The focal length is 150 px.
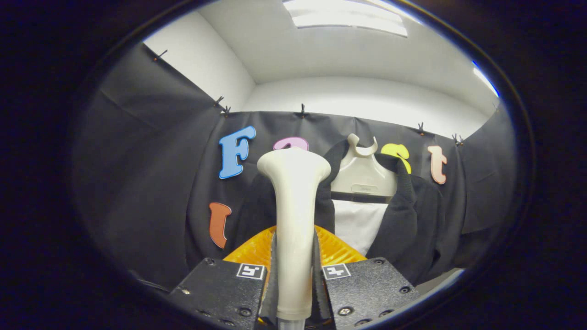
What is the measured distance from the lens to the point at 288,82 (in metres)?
1.510

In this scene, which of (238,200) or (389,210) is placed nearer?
(389,210)

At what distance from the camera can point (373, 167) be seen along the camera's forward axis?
22.6 centimetres

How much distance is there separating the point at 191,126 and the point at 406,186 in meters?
0.963

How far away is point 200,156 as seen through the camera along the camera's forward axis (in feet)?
2.426

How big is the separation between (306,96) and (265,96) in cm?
51.5

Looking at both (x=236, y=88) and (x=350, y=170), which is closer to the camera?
(x=350, y=170)

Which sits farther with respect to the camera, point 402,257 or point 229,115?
point 229,115

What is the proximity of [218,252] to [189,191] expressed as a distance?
41.3 cm

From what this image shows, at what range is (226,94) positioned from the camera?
1.280m

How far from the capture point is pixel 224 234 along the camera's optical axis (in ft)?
2.085

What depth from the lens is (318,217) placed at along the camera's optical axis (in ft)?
0.609

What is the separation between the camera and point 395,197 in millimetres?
192

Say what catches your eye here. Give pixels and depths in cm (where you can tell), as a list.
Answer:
- cream hanger [363, 172]
- white room wall [367, 98]: 101.3 cm
- garment steamer [293, 220]: 11.1 cm
- white shirt [357, 227]: 18.4 cm
- small square marker [250, 271]: 5.9 cm
- bright light panel [348, 18]

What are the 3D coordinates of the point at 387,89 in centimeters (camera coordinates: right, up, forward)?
(84.0, 86.9, 100.8)

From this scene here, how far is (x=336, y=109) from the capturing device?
1.067m

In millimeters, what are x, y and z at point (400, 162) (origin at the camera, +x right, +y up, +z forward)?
(183, 18, 220)

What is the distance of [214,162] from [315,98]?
1.031 metres
